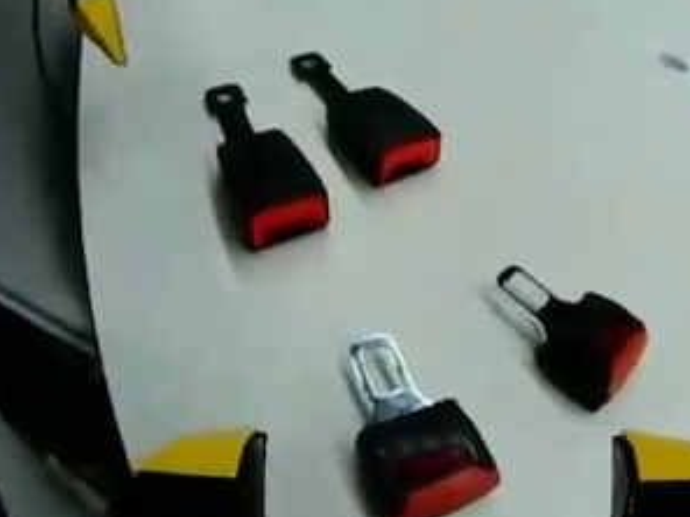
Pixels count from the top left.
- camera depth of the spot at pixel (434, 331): 0.252 m
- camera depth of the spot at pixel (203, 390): 0.227 m
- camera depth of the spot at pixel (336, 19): 0.440 m
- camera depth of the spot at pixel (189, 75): 0.372 m
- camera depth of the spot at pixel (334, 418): 0.223 m
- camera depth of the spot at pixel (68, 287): 0.255 m
